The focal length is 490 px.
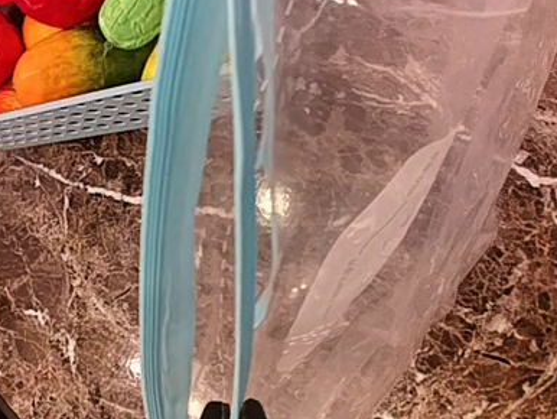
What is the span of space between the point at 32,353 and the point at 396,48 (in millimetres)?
348

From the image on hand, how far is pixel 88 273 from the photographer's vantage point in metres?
0.35

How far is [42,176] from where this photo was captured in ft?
1.30

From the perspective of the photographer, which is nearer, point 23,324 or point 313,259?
point 313,259

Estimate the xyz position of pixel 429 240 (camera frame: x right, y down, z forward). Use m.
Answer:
(0.084, 0.018, 0.268)

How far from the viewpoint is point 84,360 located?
0.33 metres

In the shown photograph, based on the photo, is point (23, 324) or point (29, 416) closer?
point (29, 416)

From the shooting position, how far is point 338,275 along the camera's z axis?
274 mm

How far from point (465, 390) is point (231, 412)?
0.655ft

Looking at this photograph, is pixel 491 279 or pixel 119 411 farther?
pixel 119 411

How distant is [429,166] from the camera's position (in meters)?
0.27

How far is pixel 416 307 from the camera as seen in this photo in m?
0.27

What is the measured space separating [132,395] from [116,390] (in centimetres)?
1.4

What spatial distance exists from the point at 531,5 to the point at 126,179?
12.47 inches

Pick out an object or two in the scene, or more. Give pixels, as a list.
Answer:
- light-blue zipper strip [181,184]

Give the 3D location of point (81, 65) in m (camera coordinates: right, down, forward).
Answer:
(-0.129, -0.094, 0.297)

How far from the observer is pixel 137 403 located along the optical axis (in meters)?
0.31

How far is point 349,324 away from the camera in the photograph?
27.1cm
